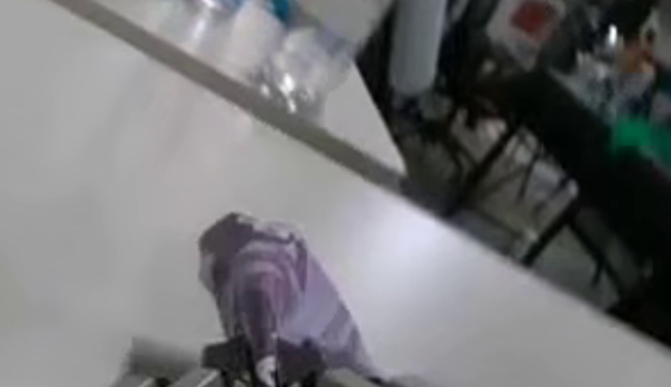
Where along the depth axis is the spot at pixel x=360, y=108, counting from the camera? Answer: The depth is 76.3 centimetres.
Find the depth of the spot at pixel x=148, y=333. Answer: Estimated at 28.6 centimetres.
Is the spot at pixel x=437, y=226 nearer the camera than the spot at pixel x=460, y=130, or is it the reverse? Answer: The spot at pixel x=437, y=226 is nearer.
With the spot at pixel x=235, y=30 as zero, what's the depth of the spot at pixel x=442, y=44? Answer: 321.2 centimetres.
Please estimate how far the spot at pixel x=180, y=130 lies from the spot at pixel x=360, y=108. Answer: I get 32.7 centimetres.
How far does the spot at pixel x=235, y=30 sit from the spot at pixel x=460, y=130? Answer: 385.4 centimetres or so.
The spot at pixel x=180, y=130 is how far from the camera? Answer: It's roughly 46.2 centimetres from the lens.
